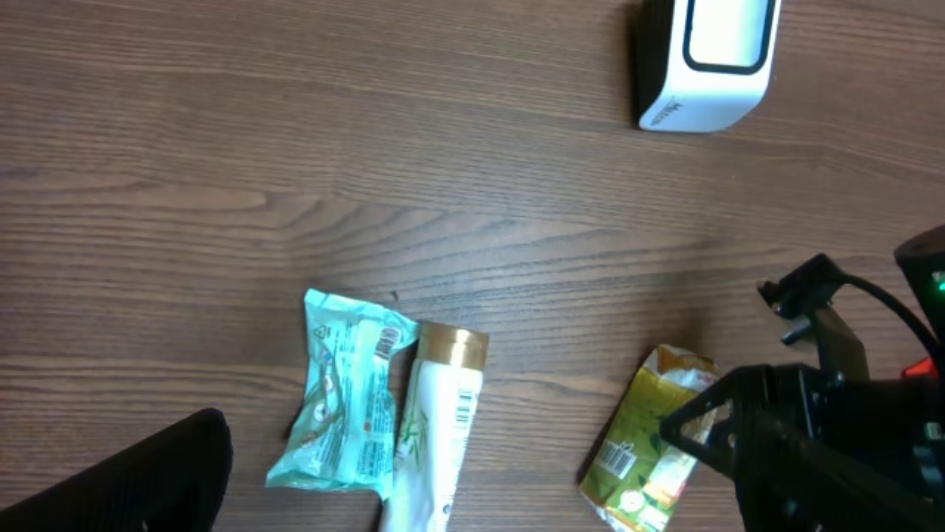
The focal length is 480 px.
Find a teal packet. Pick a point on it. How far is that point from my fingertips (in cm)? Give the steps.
Where the fingertips would meet: pixel (470, 437), depth ≈ 9.5 cm
Teal packet: pixel (335, 458), depth ≈ 30.2 cm
Ahead = object depth - fingertip depth = 30.2 - 9.5 = 20.7 cm
Right of the fingertips ≈ -8.7 cm
Down from the fingertips ≈ 8.7 cm
Total distance = √(ahead² + right² + down²) = √(20.7² + (-8.7)² + 8.7²) = 24.1 cm
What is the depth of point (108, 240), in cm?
32.0
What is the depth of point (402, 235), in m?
0.360
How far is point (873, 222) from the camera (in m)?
0.448
